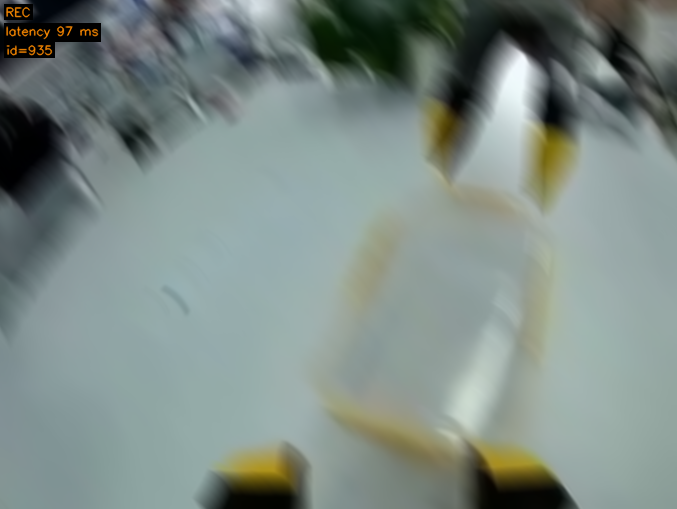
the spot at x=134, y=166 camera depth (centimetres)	73.8
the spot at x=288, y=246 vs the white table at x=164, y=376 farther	spot at x=288, y=246
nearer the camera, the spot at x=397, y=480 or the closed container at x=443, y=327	spot at x=397, y=480
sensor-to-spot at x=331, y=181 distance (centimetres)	40.5
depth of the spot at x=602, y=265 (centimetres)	23.5
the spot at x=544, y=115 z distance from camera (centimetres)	15.5
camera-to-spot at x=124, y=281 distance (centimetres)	38.0
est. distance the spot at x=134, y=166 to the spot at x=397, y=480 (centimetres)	91.5
